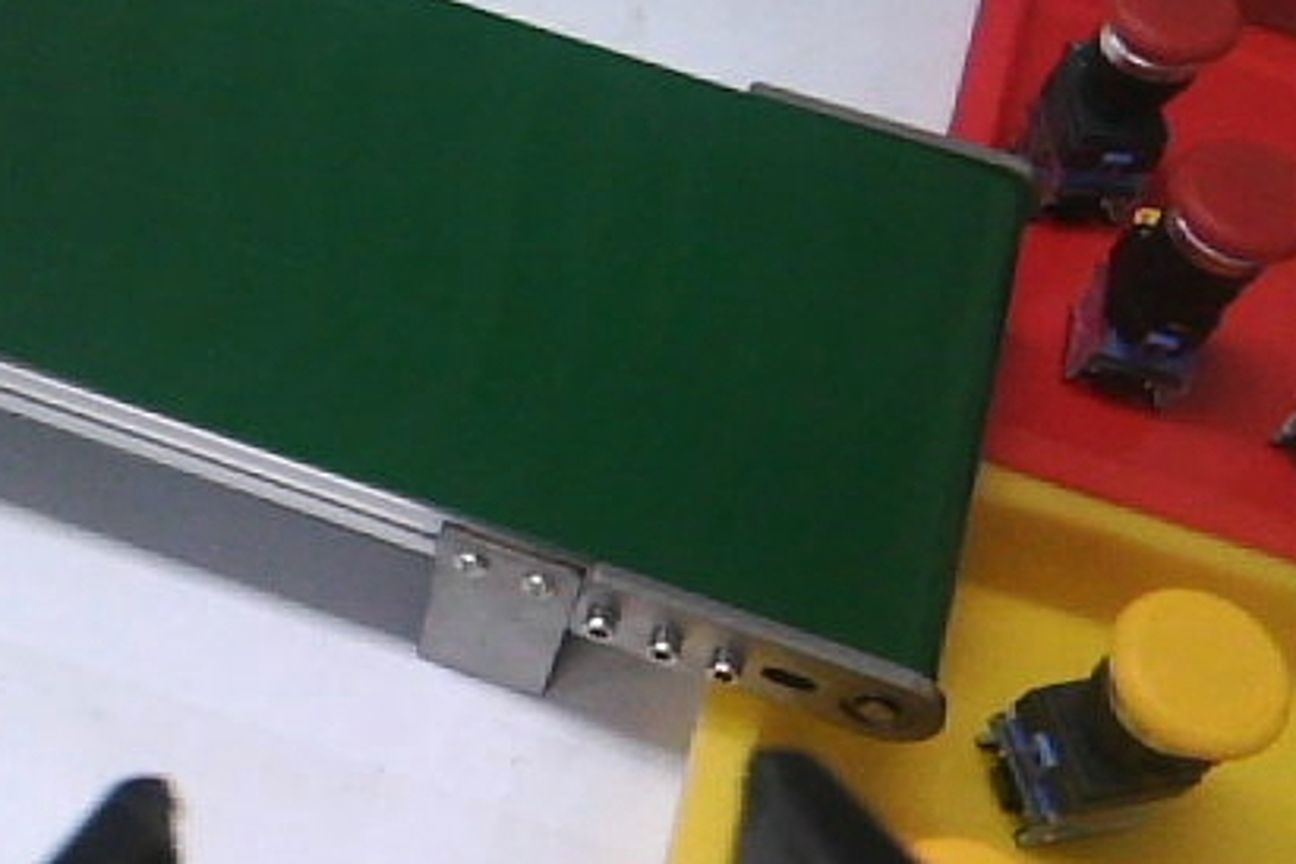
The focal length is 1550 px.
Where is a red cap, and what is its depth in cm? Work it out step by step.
Position in the image: (1171, 14)
Edge pixels: (1108, 12), (1237, 12)
Apparent span = 1237 - 1108 = 129 px
Physical span ≈ 3.5 cm
Distance from the camera = focal length * physical span / apparent span = 1550 * 3.5 / 129 = 42.1 cm
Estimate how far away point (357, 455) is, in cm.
34.1
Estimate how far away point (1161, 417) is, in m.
0.45
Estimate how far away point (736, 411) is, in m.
0.36
